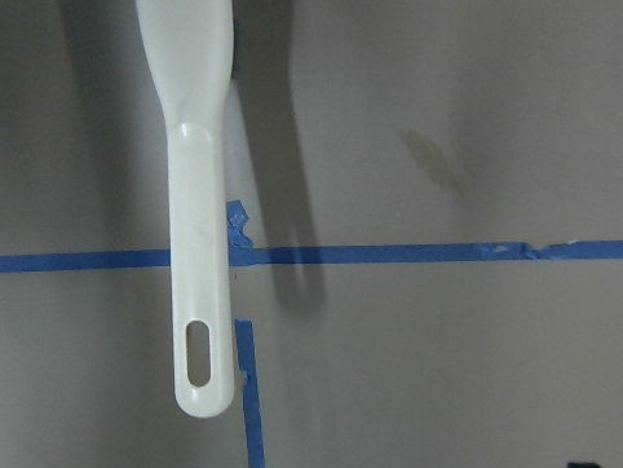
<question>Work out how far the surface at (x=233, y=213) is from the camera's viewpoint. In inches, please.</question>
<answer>11.7 inches</answer>
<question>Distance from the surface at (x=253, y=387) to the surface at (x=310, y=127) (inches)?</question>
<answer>5.5 inches</answer>
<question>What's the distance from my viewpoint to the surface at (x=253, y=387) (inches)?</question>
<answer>12.6 inches</answer>
